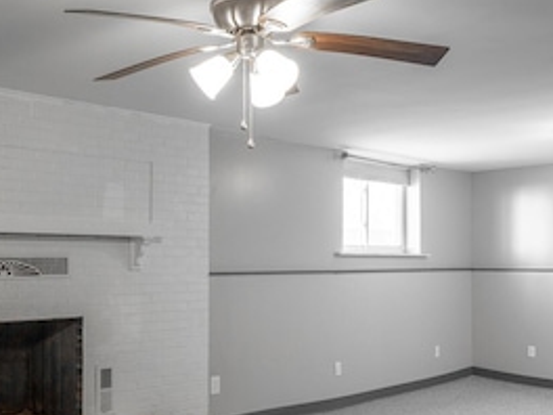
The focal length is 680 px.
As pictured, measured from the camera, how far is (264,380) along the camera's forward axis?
554cm

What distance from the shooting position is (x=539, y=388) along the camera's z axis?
23.6ft

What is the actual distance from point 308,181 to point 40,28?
337 cm

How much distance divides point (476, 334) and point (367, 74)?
488cm

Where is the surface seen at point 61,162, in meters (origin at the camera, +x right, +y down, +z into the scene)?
(-1.43, -0.29, 4.38)

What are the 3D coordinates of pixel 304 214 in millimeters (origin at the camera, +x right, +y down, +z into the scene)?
(233, 75, 6016)

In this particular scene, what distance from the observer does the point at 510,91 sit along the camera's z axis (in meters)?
4.34

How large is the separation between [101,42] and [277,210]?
281 centimetres

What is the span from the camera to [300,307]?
586 cm

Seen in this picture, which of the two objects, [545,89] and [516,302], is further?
[516,302]

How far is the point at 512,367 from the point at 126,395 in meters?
4.66

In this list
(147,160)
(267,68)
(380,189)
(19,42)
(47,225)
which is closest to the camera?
(267,68)

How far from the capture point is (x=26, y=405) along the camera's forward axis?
4580mm

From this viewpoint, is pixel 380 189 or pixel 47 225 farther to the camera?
pixel 380 189

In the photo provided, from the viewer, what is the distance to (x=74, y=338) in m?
4.39

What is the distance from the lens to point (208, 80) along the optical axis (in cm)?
255

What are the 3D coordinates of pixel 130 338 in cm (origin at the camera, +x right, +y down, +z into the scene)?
(-103, 93, 464)

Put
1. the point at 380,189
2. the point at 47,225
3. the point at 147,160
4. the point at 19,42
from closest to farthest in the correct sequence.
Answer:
the point at 19,42 → the point at 47,225 → the point at 147,160 → the point at 380,189

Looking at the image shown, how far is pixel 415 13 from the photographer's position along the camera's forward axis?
9.76 ft

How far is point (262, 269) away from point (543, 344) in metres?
3.44

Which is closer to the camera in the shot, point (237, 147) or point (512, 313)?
point (237, 147)

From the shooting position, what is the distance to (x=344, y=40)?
243 cm

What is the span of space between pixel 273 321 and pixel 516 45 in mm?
3038
